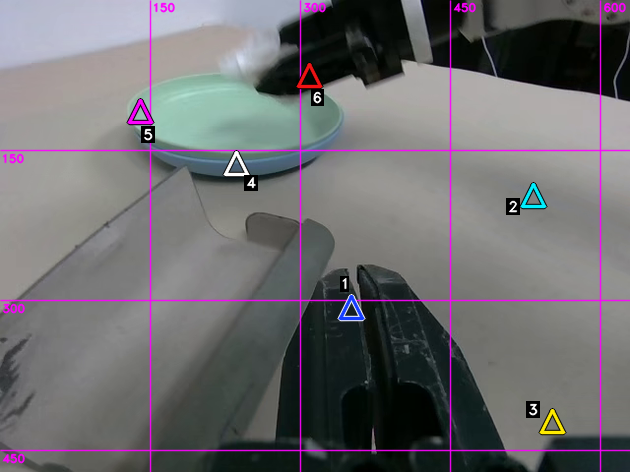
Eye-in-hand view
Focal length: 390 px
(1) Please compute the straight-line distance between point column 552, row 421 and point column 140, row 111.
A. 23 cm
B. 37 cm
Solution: B.
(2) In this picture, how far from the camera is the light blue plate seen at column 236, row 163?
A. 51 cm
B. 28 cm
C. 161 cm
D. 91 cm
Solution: B.
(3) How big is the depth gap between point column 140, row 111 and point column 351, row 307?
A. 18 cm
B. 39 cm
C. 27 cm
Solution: C.
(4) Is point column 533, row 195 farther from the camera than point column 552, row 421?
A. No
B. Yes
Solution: B.
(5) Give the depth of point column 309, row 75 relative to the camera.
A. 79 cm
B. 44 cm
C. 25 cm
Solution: C.
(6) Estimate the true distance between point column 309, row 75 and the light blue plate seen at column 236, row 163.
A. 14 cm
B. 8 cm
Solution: B.
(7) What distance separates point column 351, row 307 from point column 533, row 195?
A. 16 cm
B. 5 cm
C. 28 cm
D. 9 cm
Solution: C.
